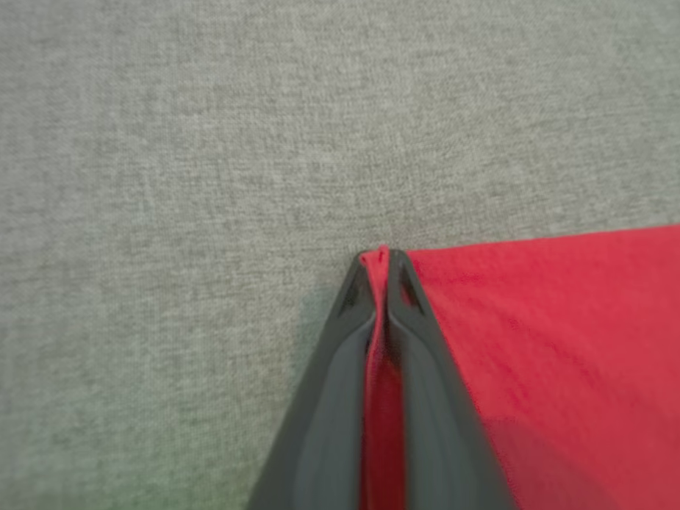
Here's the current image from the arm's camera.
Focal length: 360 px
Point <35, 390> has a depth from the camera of 80 millimeters.
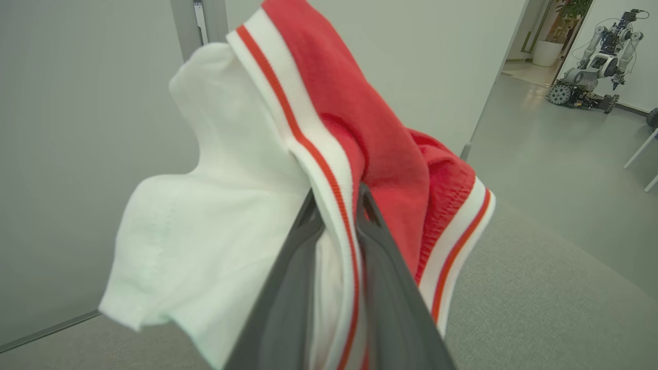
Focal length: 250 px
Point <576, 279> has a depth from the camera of 411 millimeters.
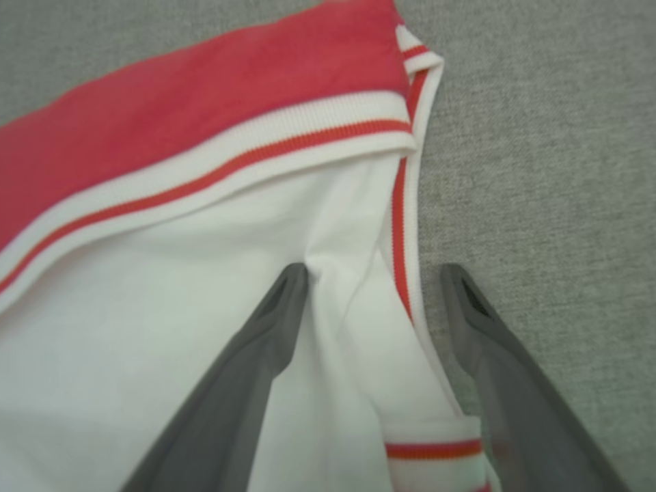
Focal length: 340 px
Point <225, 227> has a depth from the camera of 104 millimeters.
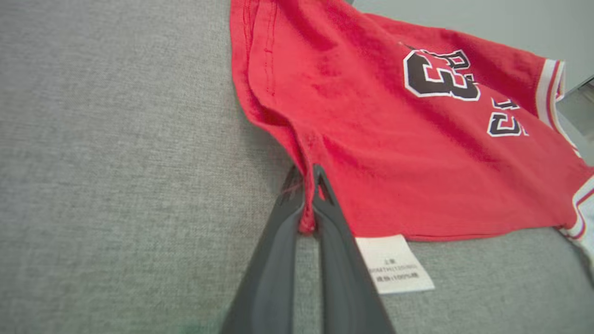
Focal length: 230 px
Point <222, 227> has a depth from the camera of 102 millimeters.
